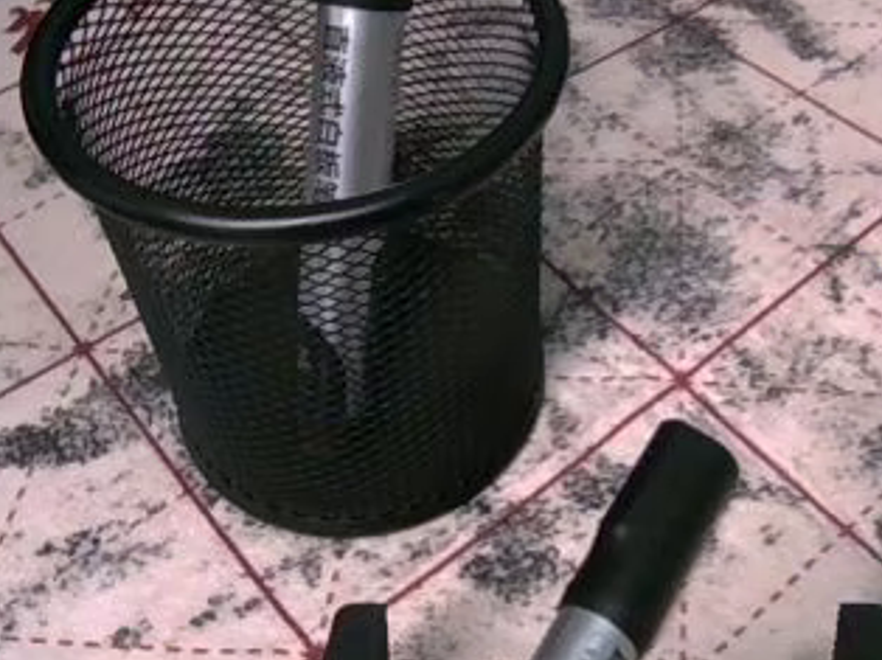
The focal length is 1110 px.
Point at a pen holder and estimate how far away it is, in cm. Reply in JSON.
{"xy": [169, 63], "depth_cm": 21.7}
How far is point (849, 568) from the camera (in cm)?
22.5
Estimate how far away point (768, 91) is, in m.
0.319
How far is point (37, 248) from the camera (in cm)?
27.6
